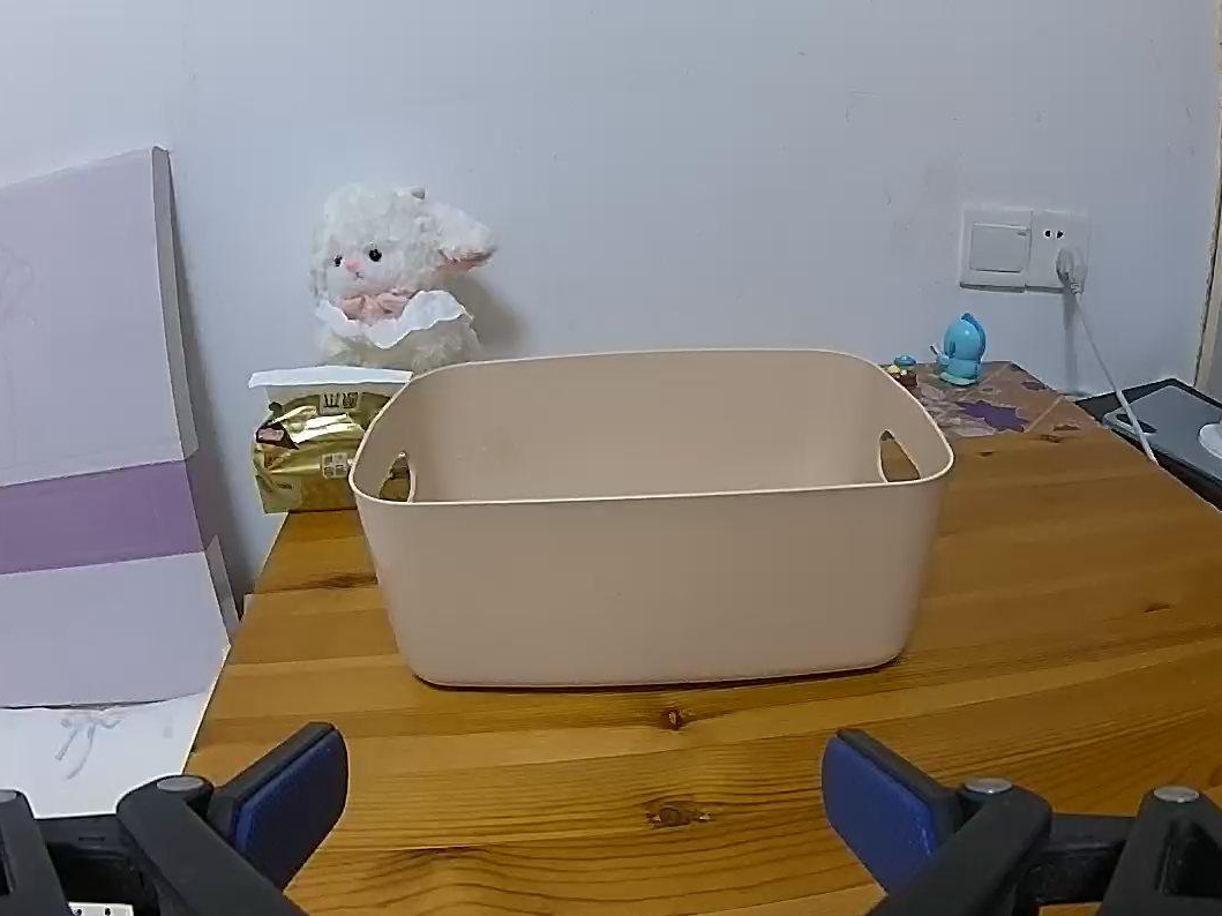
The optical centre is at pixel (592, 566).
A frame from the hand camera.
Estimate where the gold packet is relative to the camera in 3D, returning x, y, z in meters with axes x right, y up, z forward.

-0.213, 0.055, 0.632

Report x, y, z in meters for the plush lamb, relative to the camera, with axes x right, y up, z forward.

-0.167, 0.214, 0.682

